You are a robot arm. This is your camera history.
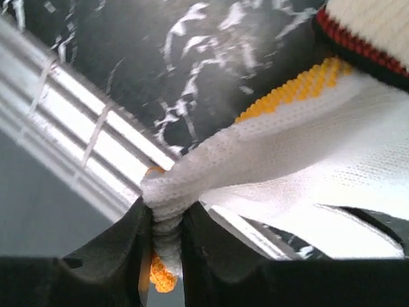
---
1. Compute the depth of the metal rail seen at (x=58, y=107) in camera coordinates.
23.6 centimeters
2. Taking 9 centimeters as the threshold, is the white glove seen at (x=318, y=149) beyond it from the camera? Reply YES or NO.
YES
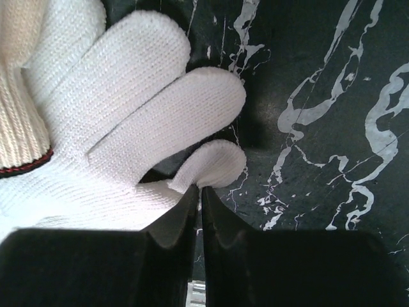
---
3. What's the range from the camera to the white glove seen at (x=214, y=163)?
13.1 centimeters
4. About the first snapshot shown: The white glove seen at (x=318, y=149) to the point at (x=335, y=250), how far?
7.3 centimeters
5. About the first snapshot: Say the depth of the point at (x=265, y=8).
15.6 centimeters
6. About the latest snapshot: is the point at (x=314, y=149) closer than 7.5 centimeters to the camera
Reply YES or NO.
NO
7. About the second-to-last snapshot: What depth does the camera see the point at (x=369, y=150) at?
16.4 centimeters
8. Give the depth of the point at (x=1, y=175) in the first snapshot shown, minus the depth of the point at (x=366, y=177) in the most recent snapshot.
16.8 centimeters
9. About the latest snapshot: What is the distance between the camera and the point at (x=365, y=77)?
10.3 centimeters
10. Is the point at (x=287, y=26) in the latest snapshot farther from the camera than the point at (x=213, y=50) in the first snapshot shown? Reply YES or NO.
NO
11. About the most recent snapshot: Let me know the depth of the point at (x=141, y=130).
11.8 centimeters
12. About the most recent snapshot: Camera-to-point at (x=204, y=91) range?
10.6 centimeters
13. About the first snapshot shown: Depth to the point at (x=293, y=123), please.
14.8 centimeters
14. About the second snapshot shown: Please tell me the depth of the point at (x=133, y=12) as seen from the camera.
9.1 centimeters
